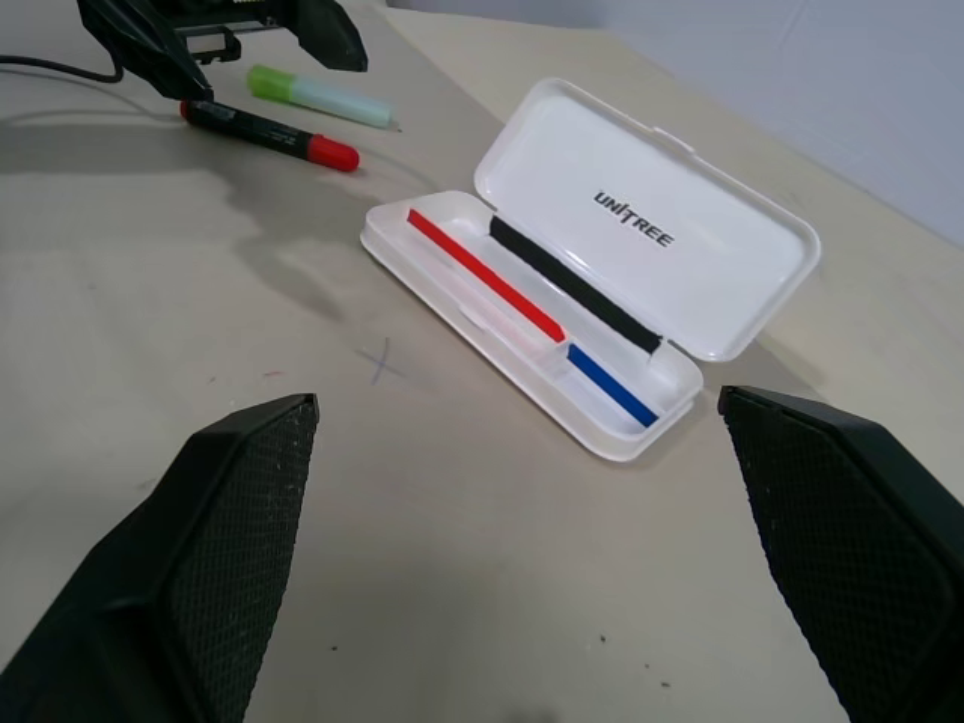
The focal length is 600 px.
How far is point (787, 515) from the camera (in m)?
0.08
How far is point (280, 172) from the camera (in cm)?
37.0
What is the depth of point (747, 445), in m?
0.10
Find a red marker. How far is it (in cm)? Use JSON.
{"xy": [271, 133], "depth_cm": 37.7}
